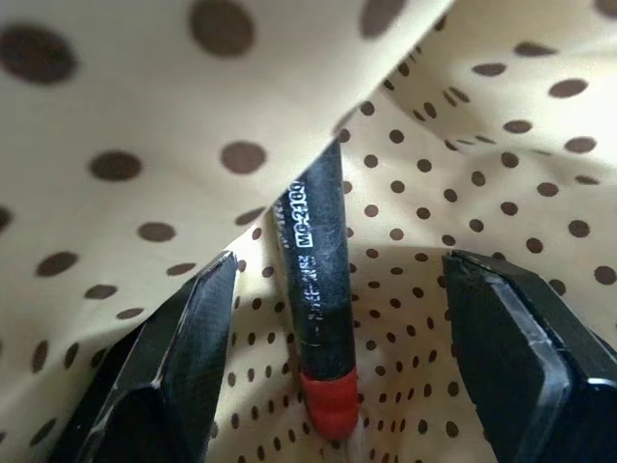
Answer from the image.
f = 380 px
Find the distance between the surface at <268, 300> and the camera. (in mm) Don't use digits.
one hundred twenty-two millimetres
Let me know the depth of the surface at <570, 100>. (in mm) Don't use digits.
sixty-one millimetres
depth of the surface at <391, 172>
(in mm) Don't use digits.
one hundred one millimetres
